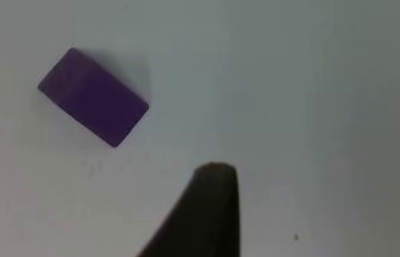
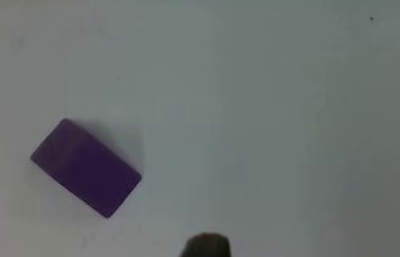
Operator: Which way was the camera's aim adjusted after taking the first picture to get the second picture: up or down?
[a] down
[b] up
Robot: [b]
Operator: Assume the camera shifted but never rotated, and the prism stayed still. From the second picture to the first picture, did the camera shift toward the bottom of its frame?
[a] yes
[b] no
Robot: [a]
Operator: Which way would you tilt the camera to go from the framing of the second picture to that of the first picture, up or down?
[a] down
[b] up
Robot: [a]
